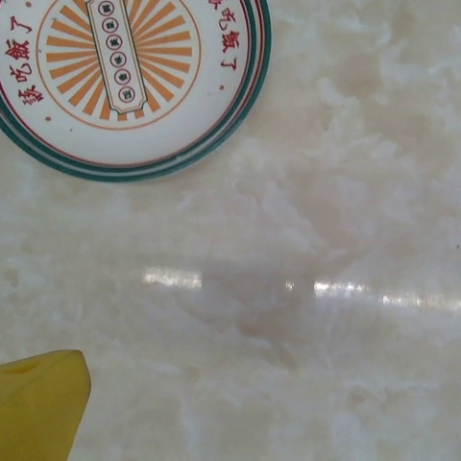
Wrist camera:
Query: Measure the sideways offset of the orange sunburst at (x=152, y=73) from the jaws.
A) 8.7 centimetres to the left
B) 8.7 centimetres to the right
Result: A
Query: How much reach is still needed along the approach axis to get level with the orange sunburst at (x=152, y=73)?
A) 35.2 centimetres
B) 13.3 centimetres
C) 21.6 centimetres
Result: C
